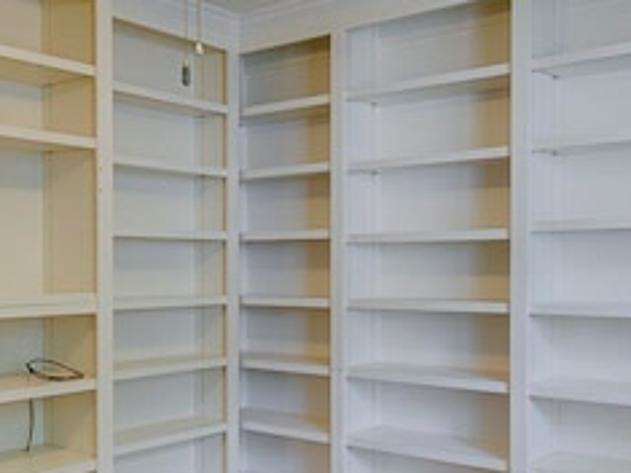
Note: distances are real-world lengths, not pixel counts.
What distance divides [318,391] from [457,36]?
1.84 m

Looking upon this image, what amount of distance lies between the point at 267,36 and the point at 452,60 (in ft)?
3.12

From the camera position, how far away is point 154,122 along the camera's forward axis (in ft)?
13.9

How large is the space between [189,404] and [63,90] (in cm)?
167

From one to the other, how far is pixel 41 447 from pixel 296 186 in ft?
5.71

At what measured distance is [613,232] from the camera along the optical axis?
3.39 m

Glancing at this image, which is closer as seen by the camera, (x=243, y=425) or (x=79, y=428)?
(x=79, y=428)

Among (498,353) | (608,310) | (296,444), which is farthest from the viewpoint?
(296,444)

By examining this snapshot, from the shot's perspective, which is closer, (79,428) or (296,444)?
(79,428)

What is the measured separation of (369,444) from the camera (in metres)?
3.83

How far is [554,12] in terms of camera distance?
11.3ft

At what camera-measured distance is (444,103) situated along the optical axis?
3929 millimetres

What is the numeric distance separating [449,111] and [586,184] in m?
0.76

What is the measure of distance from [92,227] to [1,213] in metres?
0.39

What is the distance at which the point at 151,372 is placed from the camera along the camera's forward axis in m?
3.82

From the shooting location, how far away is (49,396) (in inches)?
139

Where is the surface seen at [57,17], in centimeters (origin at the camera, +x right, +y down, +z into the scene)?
(-106, -90, 370)

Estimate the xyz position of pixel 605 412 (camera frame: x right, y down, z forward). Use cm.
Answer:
(118, 72, 339)

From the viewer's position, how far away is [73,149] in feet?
11.7

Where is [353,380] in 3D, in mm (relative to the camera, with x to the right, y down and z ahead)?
(183, 679, 3992)

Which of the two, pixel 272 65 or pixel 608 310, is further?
pixel 272 65

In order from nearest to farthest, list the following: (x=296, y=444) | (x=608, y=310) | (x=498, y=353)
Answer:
(x=608, y=310), (x=498, y=353), (x=296, y=444)

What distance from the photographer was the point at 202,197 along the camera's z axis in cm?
444
